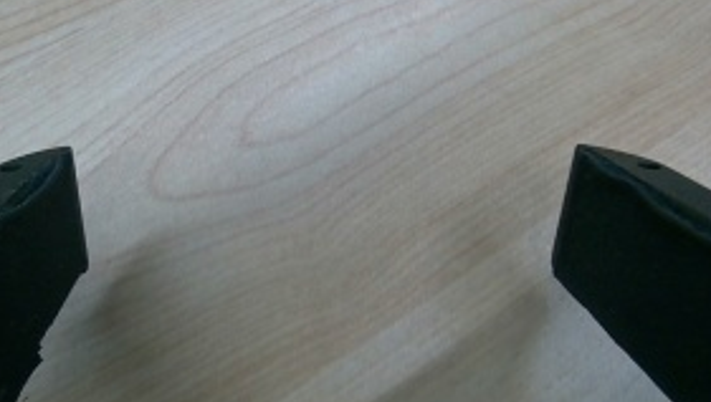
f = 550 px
**Depth reading at pixel (72, 117)?
A) 24.0cm
B) 5.0cm
C) 11.0cm**
C) 11.0cm

**Depth reading at pixel (479, 221)?
A) 107.6cm
B) 24.0cm
C) 11.4cm
D) 50.9cm**
C) 11.4cm

**Depth reading at pixel (489, 147)?
A) 5.7cm
B) 2.7cm
C) 12.0cm
D) 25.3cm**
C) 12.0cm

